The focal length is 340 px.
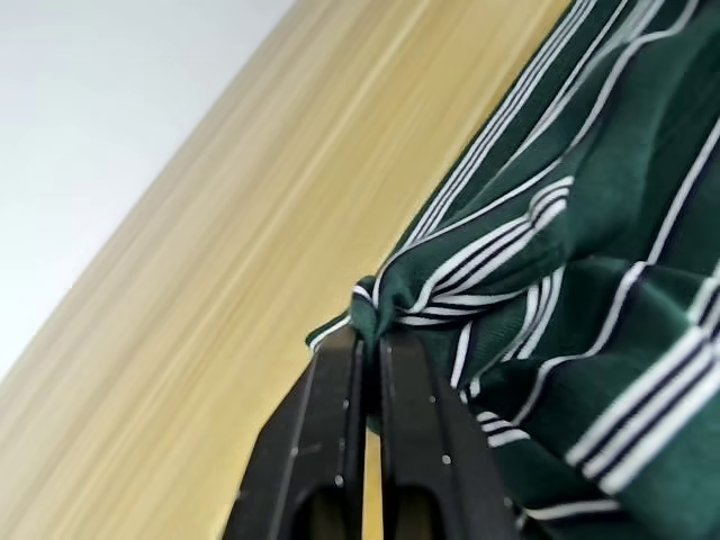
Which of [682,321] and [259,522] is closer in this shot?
[259,522]

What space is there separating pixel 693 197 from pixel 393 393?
0.399 feet

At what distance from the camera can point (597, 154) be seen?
11.4 centimetres

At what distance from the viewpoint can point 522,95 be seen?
0.180 metres

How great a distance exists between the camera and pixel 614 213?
0.105 metres

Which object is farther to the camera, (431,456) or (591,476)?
(591,476)

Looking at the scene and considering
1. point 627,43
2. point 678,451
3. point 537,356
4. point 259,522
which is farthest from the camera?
point 627,43

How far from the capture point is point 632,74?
0.412 ft

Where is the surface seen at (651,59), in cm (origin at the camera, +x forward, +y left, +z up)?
(12.5, -10.8, 8.7)

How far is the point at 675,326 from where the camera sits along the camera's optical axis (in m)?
0.084

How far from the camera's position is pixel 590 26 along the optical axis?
17.6cm

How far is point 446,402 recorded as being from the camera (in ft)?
0.211

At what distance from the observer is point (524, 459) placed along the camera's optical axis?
91 millimetres

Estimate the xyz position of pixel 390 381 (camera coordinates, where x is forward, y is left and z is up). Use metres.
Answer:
(0.065, -0.006, -0.017)

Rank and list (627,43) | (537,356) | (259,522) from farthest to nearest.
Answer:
(627,43)
(537,356)
(259,522)

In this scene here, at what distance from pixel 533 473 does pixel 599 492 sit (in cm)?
1.4

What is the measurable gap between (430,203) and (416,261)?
0.098m

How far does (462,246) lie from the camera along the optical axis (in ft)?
0.321

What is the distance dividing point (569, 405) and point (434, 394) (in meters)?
0.044

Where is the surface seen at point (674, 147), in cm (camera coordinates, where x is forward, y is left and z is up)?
(11.8, -10.9, 5.1)

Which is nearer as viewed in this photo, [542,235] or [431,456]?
[431,456]

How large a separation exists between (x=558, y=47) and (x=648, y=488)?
209mm

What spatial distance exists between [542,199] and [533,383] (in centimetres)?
5.8
